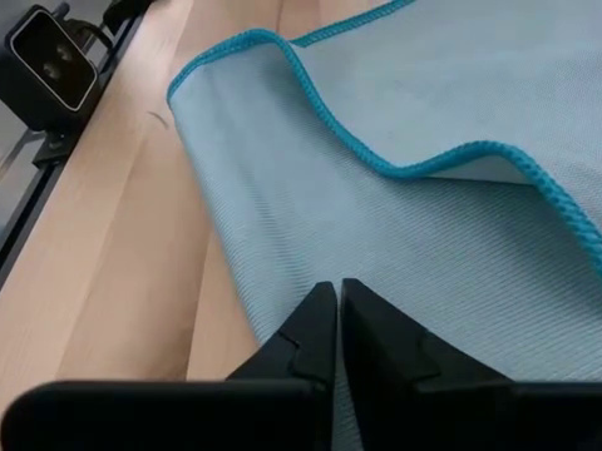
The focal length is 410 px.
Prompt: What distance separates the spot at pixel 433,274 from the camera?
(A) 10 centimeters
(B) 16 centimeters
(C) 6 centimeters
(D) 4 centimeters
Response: A

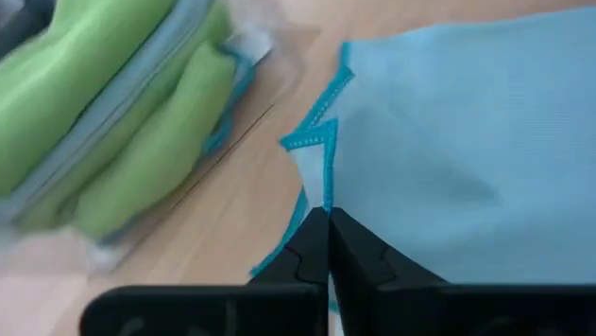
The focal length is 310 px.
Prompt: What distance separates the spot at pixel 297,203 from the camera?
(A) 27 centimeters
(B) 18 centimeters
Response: B

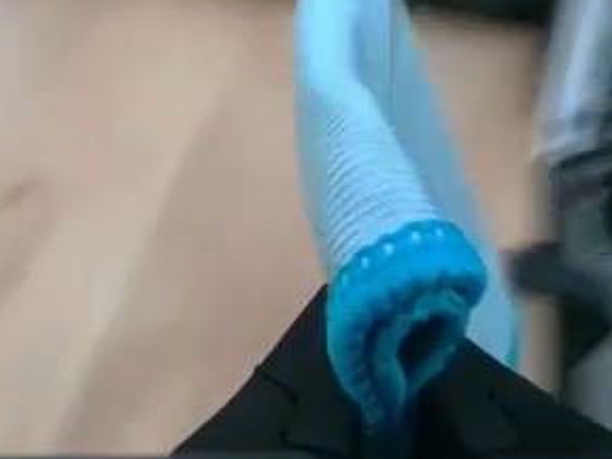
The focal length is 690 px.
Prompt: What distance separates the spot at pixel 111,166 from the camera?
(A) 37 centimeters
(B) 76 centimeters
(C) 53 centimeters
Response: A

